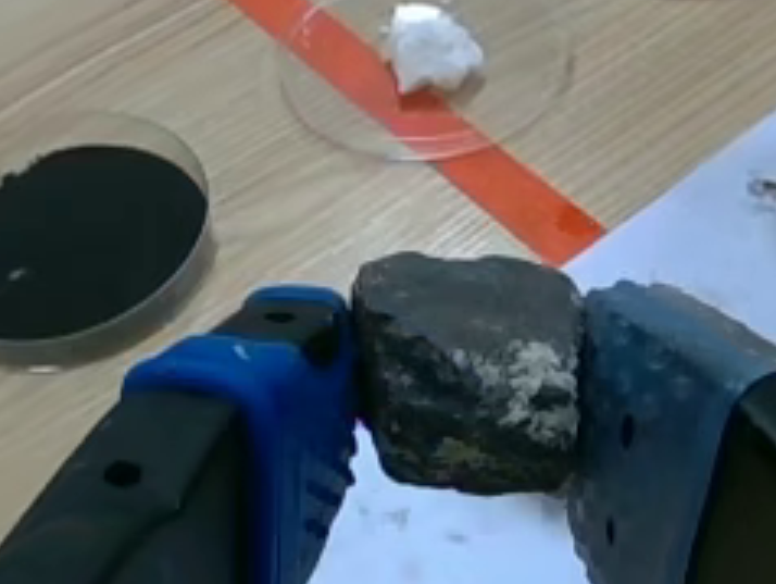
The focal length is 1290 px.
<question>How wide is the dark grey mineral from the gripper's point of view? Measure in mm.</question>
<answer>Looks like 25 millimetres.</answer>
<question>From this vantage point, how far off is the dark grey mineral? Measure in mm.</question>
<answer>The camera is 138 millimetres from the dark grey mineral.</answer>
